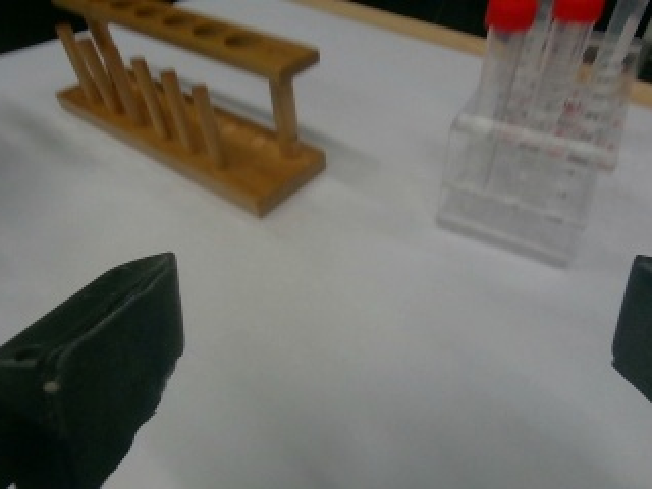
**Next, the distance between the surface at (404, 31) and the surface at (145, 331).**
I get 0.568 meters.

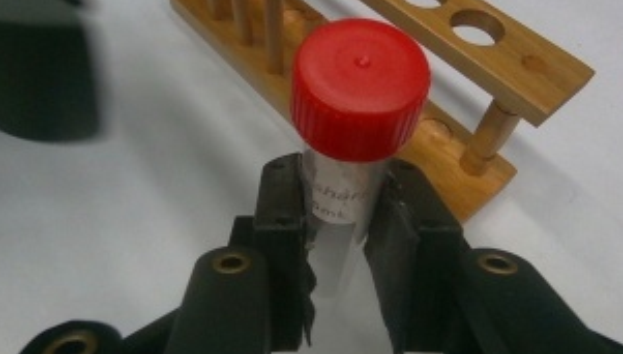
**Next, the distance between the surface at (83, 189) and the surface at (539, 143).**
I get 0.258 meters.

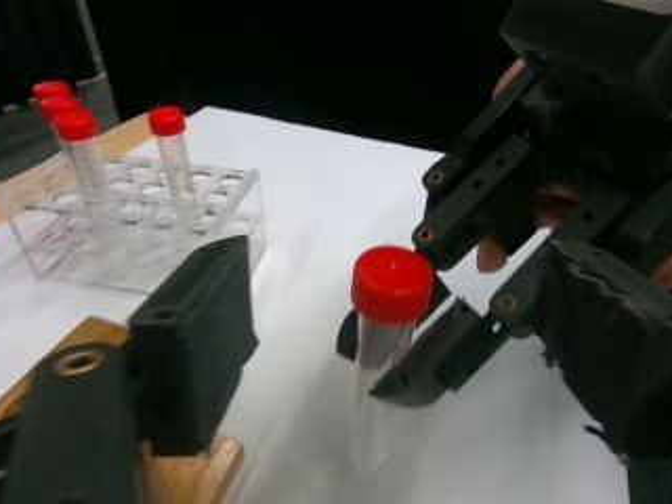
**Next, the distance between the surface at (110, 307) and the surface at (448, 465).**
I get 0.248 meters.

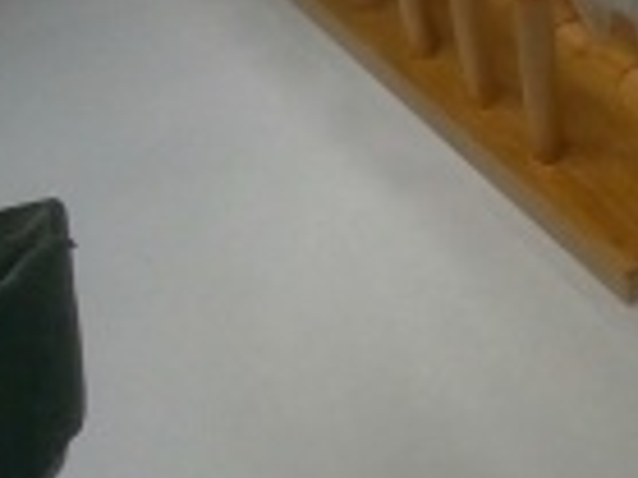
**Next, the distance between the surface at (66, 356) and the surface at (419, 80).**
I get 0.228 meters.

